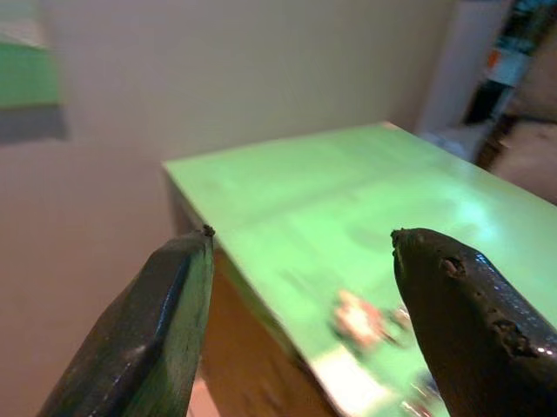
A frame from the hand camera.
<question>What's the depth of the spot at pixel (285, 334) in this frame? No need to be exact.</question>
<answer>The spot at pixel (285, 334) sits about 0.30 metres away.</answer>
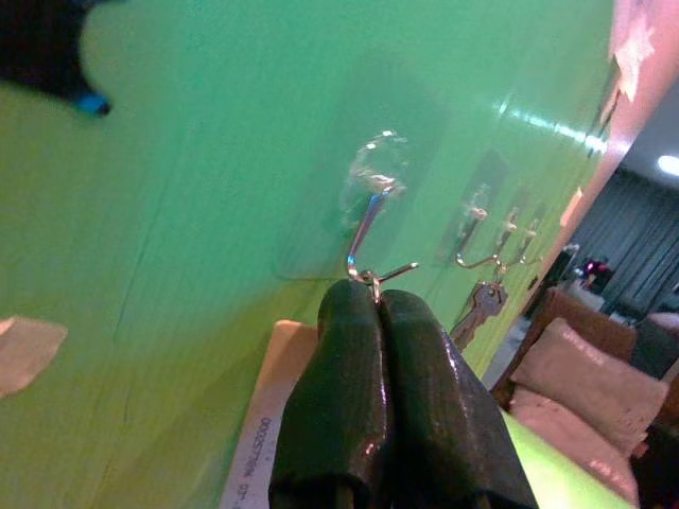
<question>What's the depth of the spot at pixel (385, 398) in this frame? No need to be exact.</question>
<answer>The spot at pixel (385, 398) sits about 0.06 metres away.</answer>
